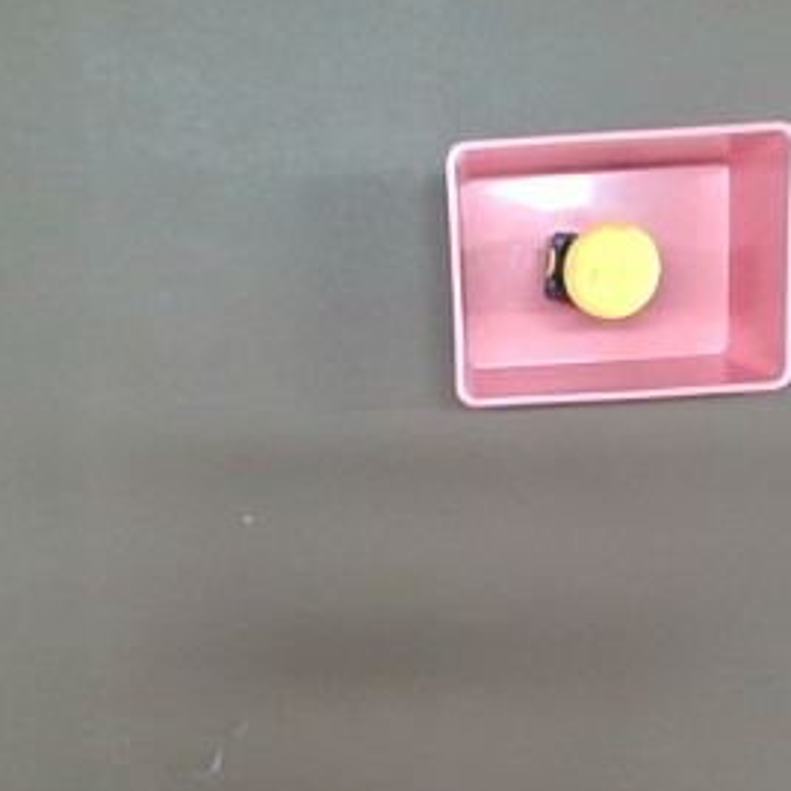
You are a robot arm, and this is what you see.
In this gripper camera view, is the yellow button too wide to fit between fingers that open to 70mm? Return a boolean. False
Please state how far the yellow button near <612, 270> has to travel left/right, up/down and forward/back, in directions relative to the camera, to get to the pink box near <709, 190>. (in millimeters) 60mm right, then 55mm up, then 69mm forward
